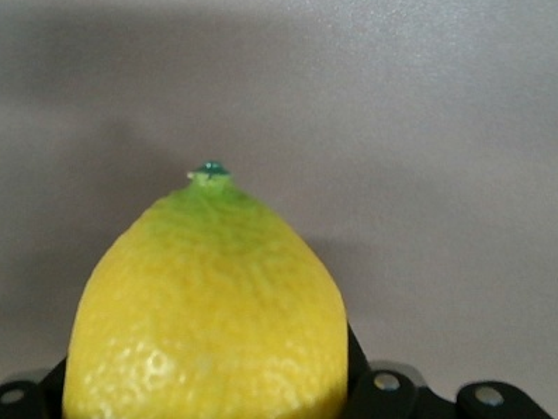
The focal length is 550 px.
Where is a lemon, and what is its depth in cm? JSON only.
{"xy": [208, 352], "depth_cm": 9.5}
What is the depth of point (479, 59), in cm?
17.8
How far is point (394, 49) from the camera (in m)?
0.177
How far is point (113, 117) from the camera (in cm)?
18.2
